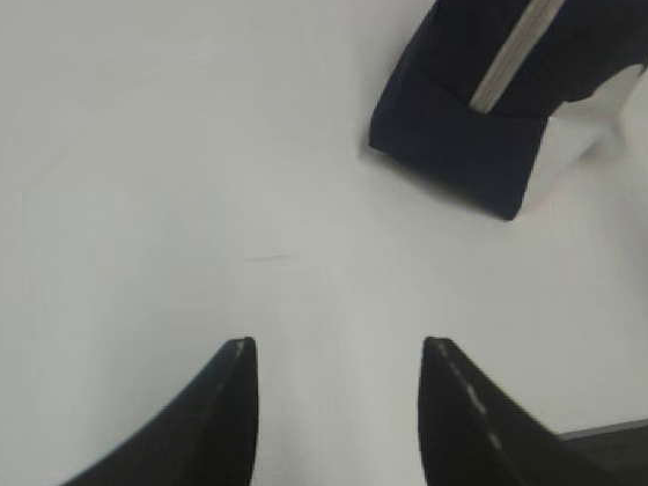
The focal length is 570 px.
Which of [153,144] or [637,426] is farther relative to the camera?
[153,144]

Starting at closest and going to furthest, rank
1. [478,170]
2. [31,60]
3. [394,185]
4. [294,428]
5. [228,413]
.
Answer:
[228,413], [294,428], [478,170], [394,185], [31,60]

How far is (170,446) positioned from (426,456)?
2.15 inches

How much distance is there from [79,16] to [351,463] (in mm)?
528

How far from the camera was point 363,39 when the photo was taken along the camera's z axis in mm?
578

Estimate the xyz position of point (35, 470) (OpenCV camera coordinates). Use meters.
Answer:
(-0.167, 0.132, 0.334)

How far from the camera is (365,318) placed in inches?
15.53

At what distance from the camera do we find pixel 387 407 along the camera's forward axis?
35.8cm

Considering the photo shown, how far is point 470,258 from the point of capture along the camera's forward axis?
424 millimetres

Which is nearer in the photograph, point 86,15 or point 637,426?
point 637,426

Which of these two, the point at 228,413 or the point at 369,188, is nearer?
the point at 228,413

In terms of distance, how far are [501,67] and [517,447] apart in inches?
11.90

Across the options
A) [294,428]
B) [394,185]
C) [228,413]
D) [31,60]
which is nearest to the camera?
[228,413]

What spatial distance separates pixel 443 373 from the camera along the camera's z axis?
3.94 inches

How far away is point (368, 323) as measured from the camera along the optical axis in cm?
39.2

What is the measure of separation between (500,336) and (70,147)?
14.92 inches

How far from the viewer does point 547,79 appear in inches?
13.54

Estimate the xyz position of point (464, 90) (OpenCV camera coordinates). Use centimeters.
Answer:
(8.7, -9.4, 35.3)

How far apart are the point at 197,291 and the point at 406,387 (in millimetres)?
159

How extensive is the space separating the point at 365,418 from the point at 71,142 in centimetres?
34.0

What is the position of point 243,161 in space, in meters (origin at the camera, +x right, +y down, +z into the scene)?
(-0.068, -0.069, 0.480)

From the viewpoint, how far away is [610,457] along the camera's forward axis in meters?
0.346

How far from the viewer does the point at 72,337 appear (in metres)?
0.384
